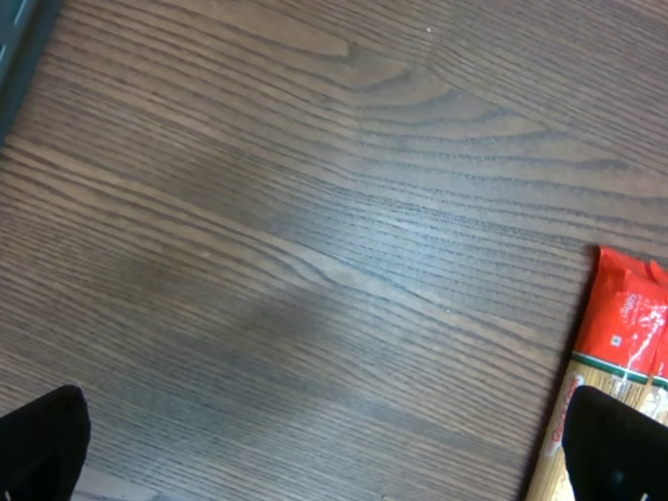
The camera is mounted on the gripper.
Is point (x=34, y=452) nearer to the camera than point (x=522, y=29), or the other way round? point (x=34, y=452)
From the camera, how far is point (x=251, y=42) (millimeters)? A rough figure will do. 262
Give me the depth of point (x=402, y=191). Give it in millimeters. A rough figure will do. 270
